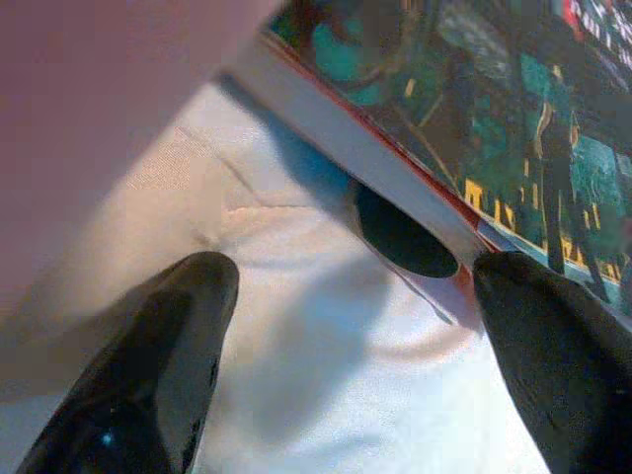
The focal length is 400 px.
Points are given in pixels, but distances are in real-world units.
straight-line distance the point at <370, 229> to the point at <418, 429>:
0.066 metres
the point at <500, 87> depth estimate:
0.112 metres
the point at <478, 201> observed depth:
0.094 metres
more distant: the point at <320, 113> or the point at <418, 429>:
the point at <418, 429>
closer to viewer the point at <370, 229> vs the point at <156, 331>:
the point at <156, 331>
